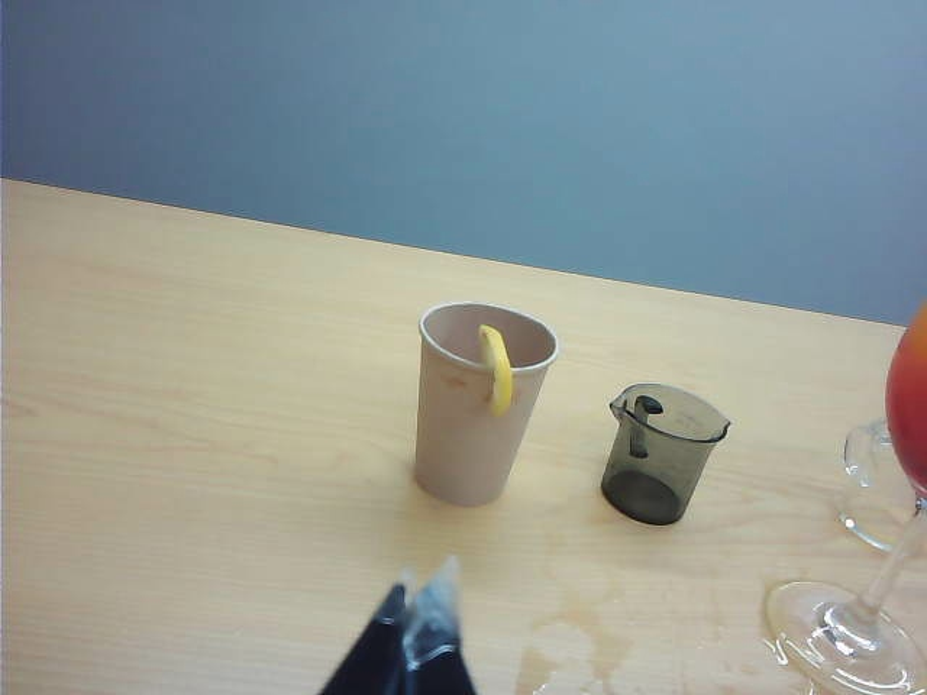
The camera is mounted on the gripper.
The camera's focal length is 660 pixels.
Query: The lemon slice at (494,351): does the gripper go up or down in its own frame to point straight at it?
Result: down
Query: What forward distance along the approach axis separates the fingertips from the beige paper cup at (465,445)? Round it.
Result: 21 centimeters
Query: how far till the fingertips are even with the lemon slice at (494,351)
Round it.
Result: 19 centimeters
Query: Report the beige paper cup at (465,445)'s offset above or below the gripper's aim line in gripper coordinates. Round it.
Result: down by 13 centimeters
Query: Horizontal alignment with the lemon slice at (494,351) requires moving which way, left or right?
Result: right
